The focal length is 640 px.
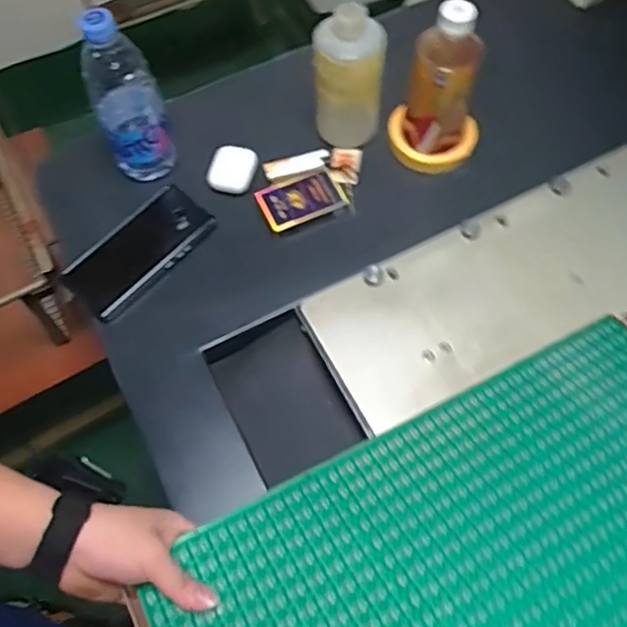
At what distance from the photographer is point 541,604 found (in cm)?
44.6

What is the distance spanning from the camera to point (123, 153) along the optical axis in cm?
71.0

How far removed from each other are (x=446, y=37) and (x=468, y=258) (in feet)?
0.718

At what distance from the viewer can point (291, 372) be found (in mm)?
658

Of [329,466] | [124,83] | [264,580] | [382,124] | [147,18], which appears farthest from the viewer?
[147,18]

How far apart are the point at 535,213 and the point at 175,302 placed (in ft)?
1.327

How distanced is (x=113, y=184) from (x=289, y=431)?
1.334 feet

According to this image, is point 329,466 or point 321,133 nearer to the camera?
point 329,466

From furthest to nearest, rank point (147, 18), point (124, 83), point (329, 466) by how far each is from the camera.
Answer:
point (147, 18) → point (124, 83) → point (329, 466)

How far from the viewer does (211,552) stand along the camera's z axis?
0.485 metres

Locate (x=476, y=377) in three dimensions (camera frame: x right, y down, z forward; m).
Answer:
(0.157, 0.061, 0.612)

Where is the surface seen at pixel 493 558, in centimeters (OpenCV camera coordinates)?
(13.4, 18.2, 47.2)

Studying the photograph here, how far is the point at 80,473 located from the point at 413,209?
0.562m

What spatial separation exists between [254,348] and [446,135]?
32.6 centimetres

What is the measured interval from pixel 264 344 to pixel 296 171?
21.5 cm

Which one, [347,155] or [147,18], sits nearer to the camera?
[347,155]

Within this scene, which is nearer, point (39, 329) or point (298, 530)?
point (298, 530)

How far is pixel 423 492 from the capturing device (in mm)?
515

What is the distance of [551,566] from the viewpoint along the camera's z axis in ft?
1.527

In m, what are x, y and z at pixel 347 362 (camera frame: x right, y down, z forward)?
(0.034, 0.049, 0.640)

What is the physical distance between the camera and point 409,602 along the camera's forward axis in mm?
455

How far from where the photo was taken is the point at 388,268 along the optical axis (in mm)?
676

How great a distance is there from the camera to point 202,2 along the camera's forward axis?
5.532 feet
